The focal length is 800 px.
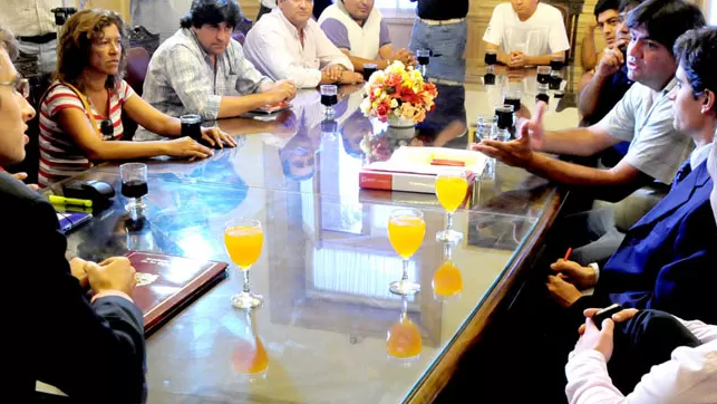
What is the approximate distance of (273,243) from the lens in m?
1.76

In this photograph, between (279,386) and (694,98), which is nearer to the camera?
(279,386)

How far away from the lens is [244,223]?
5.01ft

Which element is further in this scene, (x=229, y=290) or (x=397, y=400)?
(x=229, y=290)

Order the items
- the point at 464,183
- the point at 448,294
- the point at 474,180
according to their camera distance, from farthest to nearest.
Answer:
the point at 474,180 > the point at 464,183 > the point at 448,294

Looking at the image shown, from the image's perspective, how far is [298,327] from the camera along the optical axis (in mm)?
1378

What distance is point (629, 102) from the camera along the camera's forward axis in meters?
2.71

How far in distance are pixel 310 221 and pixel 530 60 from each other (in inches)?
116

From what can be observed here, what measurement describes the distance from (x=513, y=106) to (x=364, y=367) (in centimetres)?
186

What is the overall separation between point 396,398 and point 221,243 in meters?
0.72

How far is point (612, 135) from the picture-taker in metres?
2.80

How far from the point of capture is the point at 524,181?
232cm

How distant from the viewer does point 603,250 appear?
240cm

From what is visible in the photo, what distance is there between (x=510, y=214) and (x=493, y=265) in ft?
1.23

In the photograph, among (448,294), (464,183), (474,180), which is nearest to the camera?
(448,294)

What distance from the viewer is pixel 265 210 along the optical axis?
1994mm

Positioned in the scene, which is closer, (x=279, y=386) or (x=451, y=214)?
(x=279, y=386)

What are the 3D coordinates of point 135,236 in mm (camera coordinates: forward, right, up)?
(1796, -498, -76)

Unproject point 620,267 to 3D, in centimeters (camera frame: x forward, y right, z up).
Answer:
(188, 62, -15)

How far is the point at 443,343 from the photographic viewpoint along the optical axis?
1.33 meters

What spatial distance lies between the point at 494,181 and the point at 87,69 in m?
1.37

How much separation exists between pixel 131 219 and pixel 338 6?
312 cm

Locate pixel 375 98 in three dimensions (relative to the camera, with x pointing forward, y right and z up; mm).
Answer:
(2827, 59, 365)
